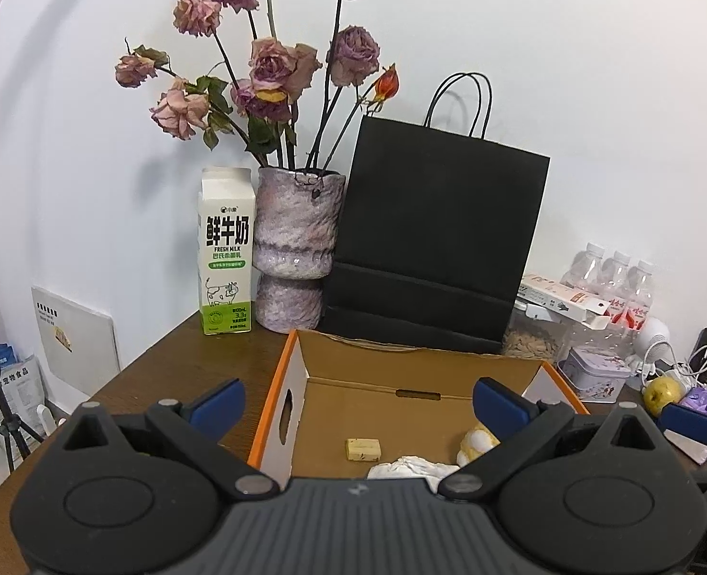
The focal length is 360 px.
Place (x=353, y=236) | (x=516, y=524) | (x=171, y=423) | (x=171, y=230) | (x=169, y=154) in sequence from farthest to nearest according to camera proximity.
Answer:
(x=171, y=230) → (x=169, y=154) → (x=353, y=236) → (x=171, y=423) → (x=516, y=524)

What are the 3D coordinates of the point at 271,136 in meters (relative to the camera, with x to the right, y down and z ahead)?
(-0.110, -0.204, 0.443)

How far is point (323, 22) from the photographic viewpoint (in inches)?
18.49

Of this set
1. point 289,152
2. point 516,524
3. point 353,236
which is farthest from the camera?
point 353,236

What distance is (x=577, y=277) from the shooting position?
0.52 m

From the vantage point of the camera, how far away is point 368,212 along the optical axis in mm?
458

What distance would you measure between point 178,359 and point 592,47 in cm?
80.8

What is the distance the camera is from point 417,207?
446mm

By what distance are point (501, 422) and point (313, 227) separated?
1.303 feet

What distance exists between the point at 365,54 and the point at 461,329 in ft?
1.22

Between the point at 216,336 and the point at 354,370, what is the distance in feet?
0.71

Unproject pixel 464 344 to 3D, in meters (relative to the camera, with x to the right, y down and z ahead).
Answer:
(0.157, 0.080, 0.484)

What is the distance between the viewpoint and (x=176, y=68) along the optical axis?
0.53 metres

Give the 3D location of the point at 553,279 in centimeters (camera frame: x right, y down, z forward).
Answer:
(34.1, -1.4, 54.4)

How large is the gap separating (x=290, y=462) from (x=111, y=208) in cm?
68.2

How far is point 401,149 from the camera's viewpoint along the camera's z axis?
1.408 ft

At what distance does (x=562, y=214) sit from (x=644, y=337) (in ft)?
0.93

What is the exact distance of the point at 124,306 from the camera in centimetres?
72.3

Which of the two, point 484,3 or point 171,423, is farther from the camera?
point 484,3

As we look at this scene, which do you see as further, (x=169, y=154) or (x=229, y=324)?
(x=169, y=154)

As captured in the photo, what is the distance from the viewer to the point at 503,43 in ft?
1.43

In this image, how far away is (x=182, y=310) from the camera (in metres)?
0.69

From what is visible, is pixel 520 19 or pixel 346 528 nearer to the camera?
pixel 346 528
